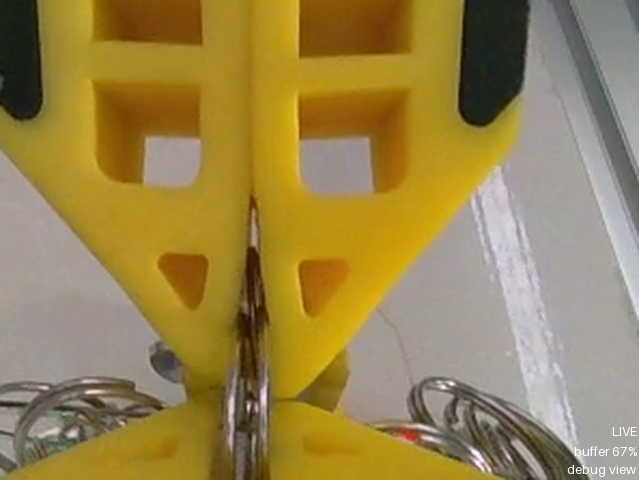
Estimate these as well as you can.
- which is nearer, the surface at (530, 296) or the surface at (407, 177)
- The surface at (407, 177)
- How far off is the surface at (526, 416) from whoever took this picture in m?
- 0.275 meters
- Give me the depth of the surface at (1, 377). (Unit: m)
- 0.271 meters
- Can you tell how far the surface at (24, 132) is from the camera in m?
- 0.080 meters
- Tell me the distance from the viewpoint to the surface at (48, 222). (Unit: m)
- 0.289 meters
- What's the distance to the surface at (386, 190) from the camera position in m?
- 0.091 meters
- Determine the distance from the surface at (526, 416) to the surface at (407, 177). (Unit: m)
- 0.206 meters
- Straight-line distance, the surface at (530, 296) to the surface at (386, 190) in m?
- 0.214 meters
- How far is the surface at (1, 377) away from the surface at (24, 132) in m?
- 0.212 meters
